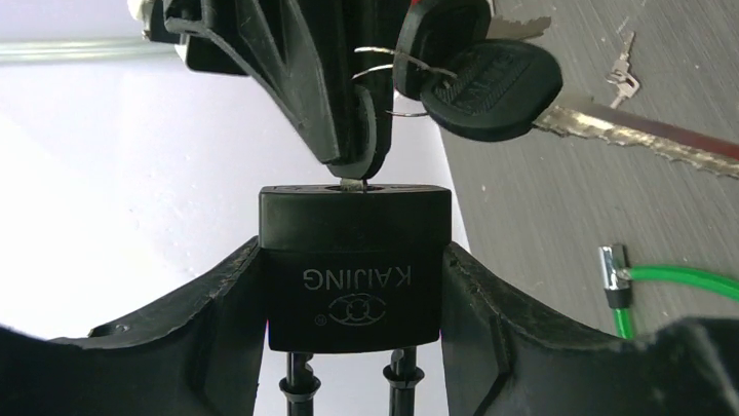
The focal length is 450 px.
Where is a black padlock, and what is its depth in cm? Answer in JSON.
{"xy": [352, 242], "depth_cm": 12.2}
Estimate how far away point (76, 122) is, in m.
0.790
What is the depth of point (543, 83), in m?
0.112
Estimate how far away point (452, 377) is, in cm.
11.7
